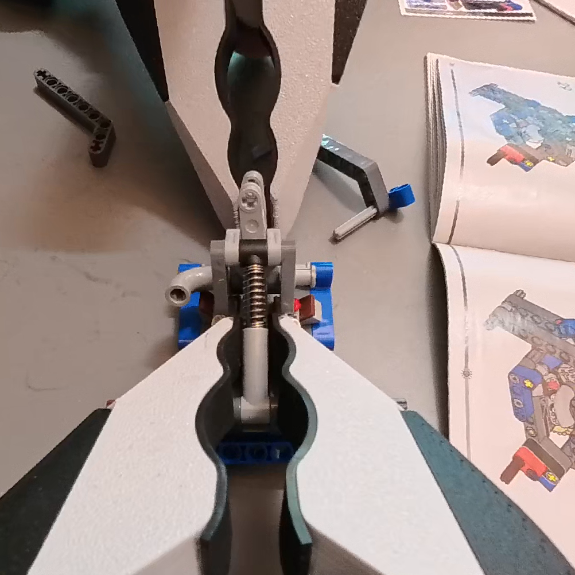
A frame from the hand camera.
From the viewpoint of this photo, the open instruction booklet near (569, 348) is 0.181 metres away.
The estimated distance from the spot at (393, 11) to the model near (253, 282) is 0.257 metres.
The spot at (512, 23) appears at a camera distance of 0.324 metres.
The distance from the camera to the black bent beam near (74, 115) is 0.235 metres.
